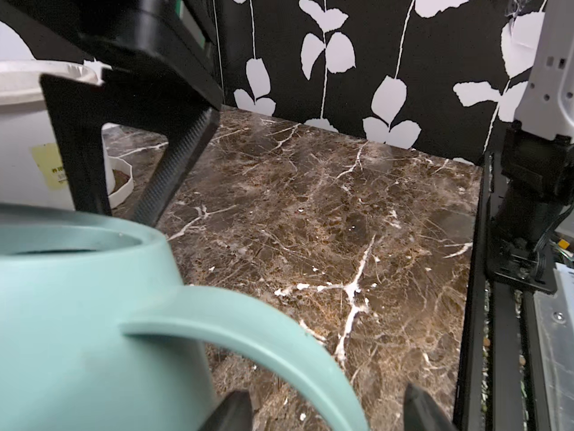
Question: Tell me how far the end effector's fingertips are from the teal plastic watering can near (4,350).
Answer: around 7.9 cm

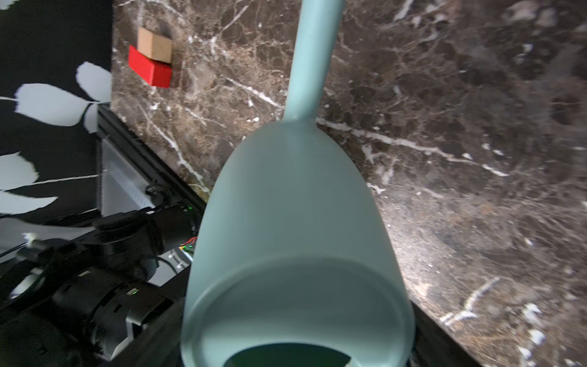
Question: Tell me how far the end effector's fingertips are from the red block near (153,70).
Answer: around 34.1 cm

